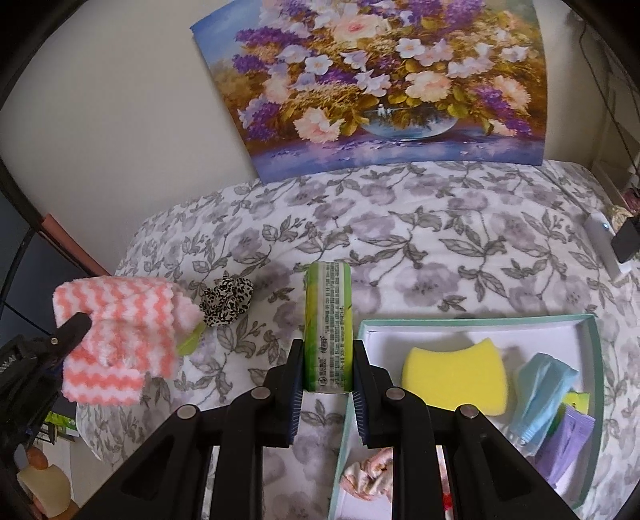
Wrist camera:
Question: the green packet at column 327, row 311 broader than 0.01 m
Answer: yep

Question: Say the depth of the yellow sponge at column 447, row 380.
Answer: 17.5 cm from the camera.

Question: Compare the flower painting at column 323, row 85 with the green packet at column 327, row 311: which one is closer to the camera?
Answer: Closer: the green packet

